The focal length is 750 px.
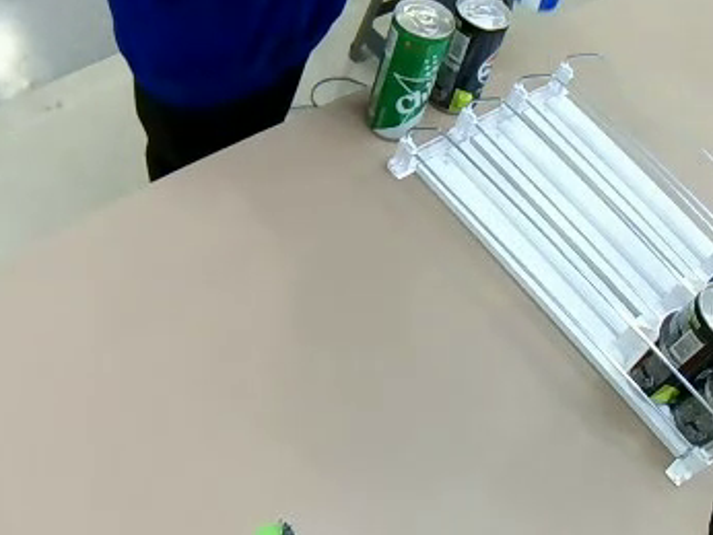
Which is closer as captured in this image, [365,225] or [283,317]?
[283,317]

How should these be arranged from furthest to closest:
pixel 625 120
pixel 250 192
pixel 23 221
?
1. pixel 23 221
2. pixel 625 120
3. pixel 250 192

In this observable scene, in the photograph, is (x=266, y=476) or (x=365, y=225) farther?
(x=365, y=225)

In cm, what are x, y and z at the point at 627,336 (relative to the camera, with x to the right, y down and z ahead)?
(23.2, 5.8, 61.1)

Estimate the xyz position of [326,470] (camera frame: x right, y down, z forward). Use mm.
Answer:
(-23, 143, 518)

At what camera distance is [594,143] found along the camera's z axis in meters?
0.737

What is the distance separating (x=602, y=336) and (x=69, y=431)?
434 millimetres

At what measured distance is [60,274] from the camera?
561mm

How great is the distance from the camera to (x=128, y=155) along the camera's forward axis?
1696 mm

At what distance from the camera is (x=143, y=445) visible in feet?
1.652

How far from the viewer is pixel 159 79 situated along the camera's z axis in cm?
99.8

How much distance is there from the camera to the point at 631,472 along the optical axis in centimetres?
55.5

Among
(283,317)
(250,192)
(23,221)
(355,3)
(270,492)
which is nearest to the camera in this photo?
(270,492)

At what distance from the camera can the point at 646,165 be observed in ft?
2.436

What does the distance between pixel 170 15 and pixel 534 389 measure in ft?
2.112

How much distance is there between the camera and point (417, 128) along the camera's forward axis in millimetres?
699

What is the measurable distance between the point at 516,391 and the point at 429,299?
0.339 ft

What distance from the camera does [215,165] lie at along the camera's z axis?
2.095ft

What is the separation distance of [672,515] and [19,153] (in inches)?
63.17

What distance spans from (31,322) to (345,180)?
29.1 cm

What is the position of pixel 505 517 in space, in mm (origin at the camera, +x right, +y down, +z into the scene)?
(108, 184, 520)

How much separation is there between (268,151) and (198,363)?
0.689 ft

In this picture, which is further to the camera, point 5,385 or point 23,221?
point 23,221
